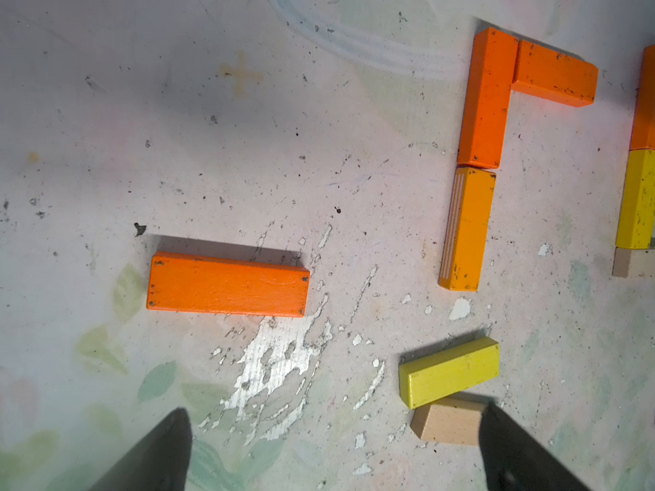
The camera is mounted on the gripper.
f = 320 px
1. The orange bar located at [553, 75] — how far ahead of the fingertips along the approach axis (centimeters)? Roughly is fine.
21
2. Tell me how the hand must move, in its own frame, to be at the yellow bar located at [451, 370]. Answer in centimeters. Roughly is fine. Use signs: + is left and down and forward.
-9, 12, 12
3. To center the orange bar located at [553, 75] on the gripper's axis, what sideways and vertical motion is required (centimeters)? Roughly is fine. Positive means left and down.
-17, -8
